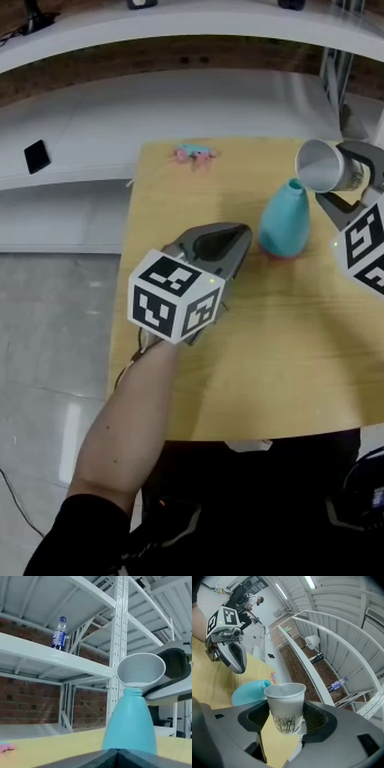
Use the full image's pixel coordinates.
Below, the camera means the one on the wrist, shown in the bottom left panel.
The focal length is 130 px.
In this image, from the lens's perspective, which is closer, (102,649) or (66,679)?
(66,679)

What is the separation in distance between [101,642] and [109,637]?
0.138 metres

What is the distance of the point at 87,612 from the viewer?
0.834 meters

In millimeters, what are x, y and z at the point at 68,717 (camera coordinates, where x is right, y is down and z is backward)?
(-233, 376, -1030)

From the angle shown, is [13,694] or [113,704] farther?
[13,694]

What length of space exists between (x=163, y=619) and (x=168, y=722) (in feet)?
4.388

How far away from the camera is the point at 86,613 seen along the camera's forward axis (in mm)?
853

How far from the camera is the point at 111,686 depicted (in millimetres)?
607

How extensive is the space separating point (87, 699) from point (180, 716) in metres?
1.619

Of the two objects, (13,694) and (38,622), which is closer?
(13,694)

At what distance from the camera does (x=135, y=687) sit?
17.2cm

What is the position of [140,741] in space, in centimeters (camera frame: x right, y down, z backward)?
(5.1, 8.2, -13.1)

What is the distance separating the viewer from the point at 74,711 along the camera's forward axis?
1.171m

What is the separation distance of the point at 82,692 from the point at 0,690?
0.702 m

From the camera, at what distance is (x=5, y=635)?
0.358m

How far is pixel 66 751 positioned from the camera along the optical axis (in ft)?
0.846

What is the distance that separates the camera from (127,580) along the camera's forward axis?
2.840ft
